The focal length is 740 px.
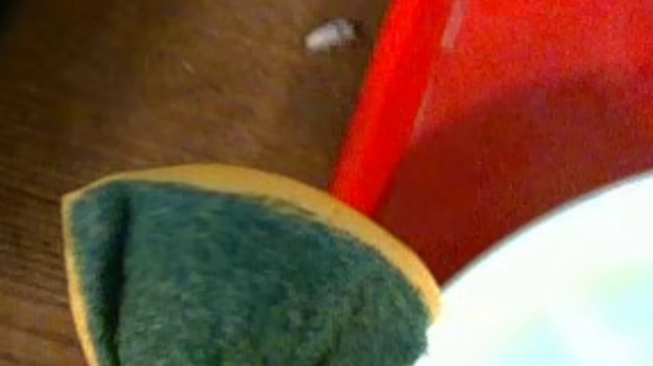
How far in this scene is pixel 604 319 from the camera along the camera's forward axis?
6.02 inches

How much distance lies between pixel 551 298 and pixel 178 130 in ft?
0.263

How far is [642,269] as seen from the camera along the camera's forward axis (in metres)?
0.154

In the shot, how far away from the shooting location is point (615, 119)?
0.537 feet

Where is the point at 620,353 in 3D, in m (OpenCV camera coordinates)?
(0.055, 0.033, 0.153)

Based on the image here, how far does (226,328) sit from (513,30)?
0.336ft

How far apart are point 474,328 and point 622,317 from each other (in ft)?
0.096

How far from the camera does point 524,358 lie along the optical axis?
0.490 ft

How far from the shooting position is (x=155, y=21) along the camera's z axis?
155mm

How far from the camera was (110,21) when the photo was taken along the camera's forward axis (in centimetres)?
15.4

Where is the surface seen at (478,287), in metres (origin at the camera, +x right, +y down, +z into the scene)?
(0.027, 0.020, 0.146)

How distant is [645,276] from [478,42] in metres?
0.056

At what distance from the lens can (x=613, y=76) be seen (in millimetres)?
165

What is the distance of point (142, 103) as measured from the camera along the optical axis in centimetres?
15.2

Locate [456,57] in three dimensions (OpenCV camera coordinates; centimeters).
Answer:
(2.6, -2.6, 16.1)

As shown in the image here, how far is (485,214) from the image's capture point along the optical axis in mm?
157

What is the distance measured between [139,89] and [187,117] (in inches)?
0.46

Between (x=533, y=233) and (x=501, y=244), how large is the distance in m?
0.010
